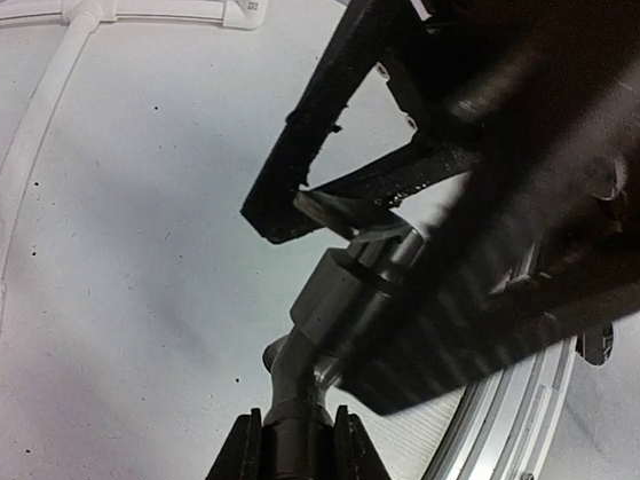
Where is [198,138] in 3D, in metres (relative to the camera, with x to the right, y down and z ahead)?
(-0.105, -0.088, 0.318)

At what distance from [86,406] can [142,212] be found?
14.7 centimetres

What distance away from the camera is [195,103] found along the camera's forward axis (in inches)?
13.18

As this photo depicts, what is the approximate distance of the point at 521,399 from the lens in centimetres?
28.3

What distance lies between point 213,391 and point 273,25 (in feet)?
1.341

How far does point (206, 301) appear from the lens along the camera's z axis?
259 millimetres

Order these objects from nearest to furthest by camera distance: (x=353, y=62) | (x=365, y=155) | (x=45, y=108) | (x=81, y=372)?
(x=353, y=62) → (x=81, y=372) → (x=45, y=108) → (x=365, y=155)

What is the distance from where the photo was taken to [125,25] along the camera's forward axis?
362 mm

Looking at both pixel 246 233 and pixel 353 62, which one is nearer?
pixel 353 62

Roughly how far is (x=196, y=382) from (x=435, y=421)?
0.177 meters

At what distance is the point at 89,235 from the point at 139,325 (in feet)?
0.260

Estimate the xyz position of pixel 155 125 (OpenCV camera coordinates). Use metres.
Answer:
(-0.145, -0.101, 0.312)

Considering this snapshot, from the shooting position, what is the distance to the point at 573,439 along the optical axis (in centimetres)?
28.0

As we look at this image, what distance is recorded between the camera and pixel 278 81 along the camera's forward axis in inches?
14.91

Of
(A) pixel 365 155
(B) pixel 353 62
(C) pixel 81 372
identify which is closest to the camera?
(B) pixel 353 62

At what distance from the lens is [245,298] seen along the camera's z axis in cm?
26.9

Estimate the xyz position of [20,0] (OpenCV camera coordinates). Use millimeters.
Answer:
(-395, -317, 339)

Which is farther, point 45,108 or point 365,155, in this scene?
point 365,155

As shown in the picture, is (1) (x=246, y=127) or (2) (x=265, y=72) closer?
(1) (x=246, y=127)

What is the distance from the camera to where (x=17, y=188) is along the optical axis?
23.1cm

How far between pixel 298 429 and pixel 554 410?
31.3 centimetres

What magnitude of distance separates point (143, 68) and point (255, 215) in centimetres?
33.0

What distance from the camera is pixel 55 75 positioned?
28.0 centimetres
